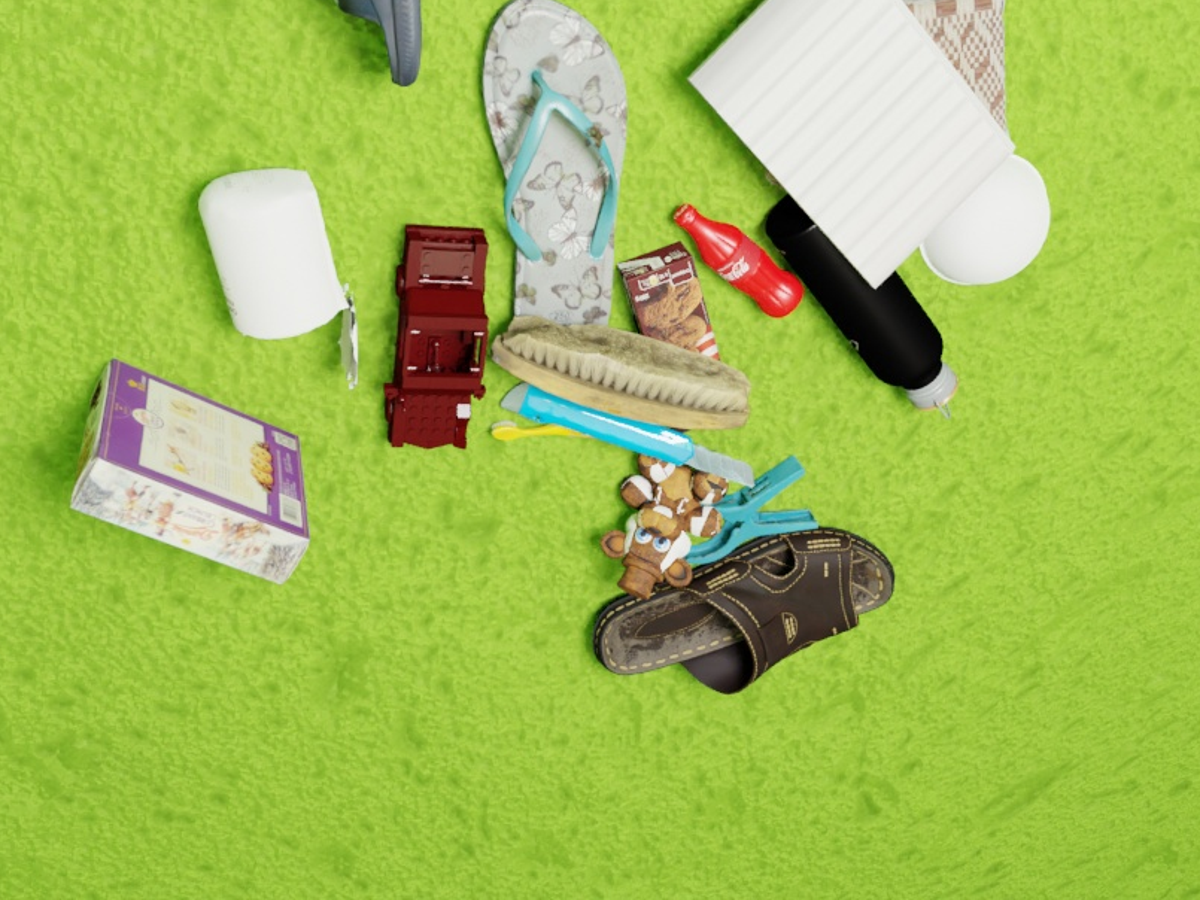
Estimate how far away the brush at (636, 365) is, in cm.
98.9
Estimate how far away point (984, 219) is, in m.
1.036
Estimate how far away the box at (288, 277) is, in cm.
91.7
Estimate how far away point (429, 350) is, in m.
0.941
